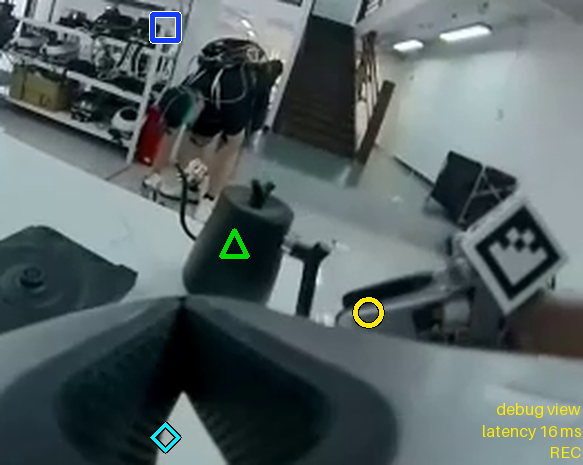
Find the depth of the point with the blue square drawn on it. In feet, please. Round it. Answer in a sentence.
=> Its depth is about 7 feet.
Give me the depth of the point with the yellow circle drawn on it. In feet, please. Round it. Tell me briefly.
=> Close to 1 foot.
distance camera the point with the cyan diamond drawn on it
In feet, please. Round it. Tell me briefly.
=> 1 foot from the camera.
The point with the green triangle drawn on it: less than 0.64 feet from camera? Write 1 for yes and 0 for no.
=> 0
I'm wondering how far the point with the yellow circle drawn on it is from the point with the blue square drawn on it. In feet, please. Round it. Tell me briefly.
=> About 9 feet.
